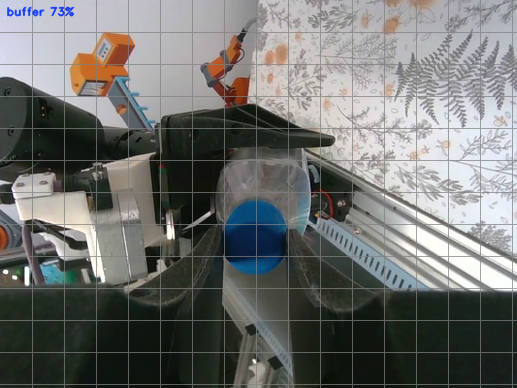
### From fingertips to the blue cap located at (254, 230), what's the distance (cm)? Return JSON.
{"value_cm": 1.0}

